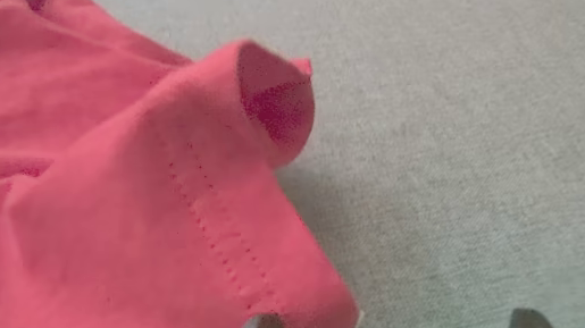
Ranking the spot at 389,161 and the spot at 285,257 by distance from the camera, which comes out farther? The spot at 389,161
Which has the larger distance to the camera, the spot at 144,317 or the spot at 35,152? The spot at 35,152
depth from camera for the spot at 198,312 0.115 metres
